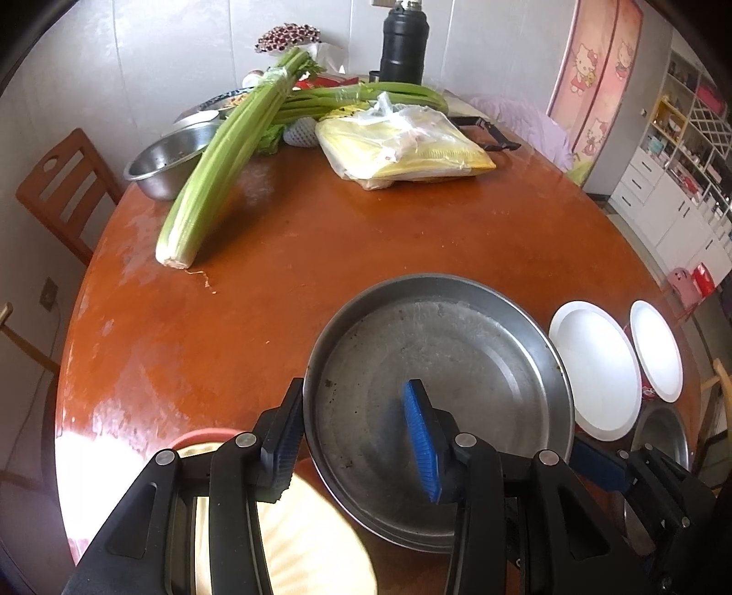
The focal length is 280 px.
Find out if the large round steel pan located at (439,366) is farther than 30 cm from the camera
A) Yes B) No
B
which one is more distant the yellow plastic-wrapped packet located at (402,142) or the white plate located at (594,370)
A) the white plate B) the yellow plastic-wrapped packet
B
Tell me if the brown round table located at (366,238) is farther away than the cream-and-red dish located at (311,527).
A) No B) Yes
B
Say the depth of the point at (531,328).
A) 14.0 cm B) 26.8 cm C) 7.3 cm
A
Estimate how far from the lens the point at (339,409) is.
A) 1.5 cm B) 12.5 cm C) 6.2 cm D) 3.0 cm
B
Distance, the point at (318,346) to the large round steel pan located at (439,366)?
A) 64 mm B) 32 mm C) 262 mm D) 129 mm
A
